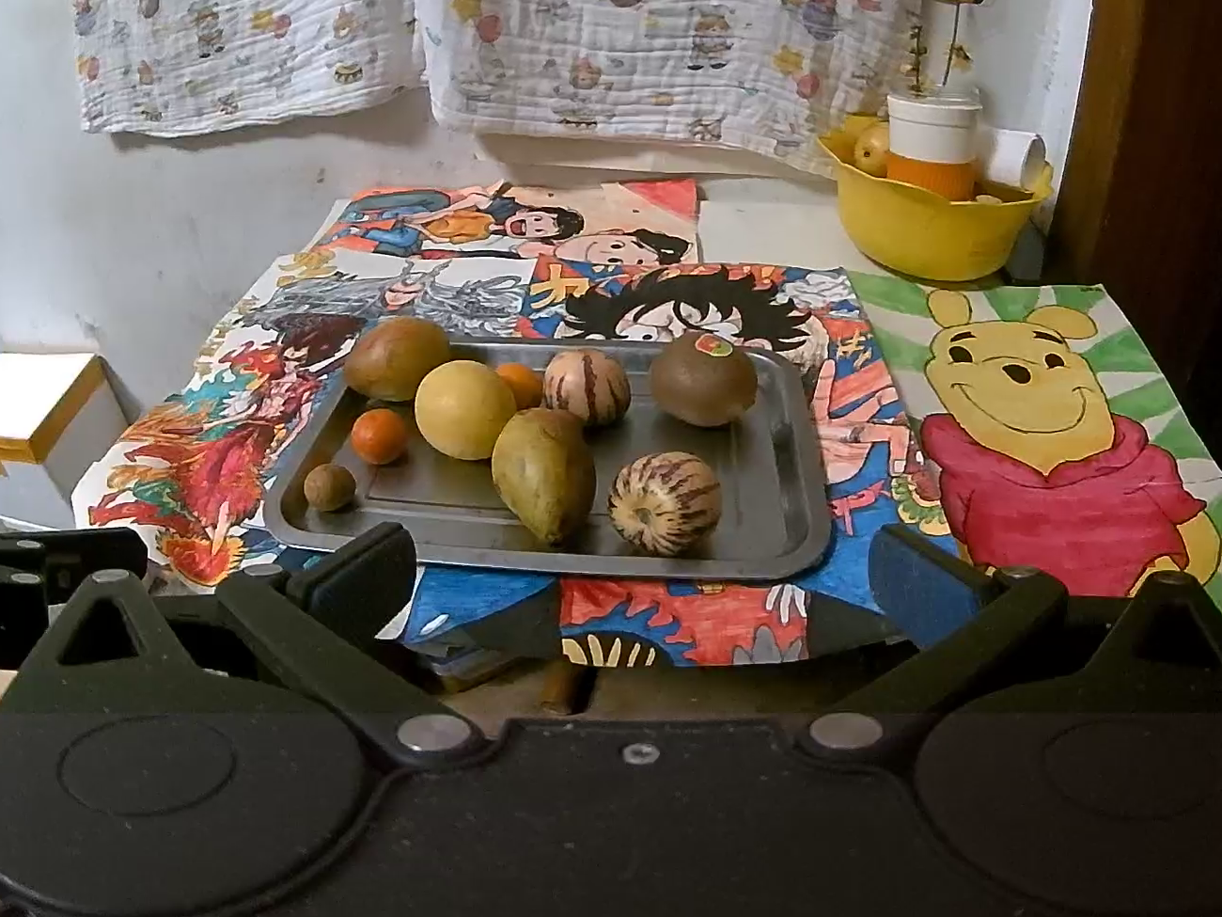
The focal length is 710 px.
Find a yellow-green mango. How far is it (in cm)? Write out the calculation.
Location: (542, 475)
Edges: (523, 409), (566, 541)
Size in the image = √((566 − 523)² + (541 − 409)²) = 139 px
Actual size ≈ 7.1 cm
Distance = focal length × actual size / size in the image = 710 × 7.1 / 139 = 36.3 cm
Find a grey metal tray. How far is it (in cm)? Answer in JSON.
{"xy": [775, 466], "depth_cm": 39.8}
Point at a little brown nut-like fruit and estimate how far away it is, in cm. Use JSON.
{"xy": [329, 486], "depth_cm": 35.4}
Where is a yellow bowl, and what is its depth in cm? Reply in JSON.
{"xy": [940, 230], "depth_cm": 52.2}
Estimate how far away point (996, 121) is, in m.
0.644
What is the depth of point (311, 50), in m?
0.625
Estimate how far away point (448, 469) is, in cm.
39.6
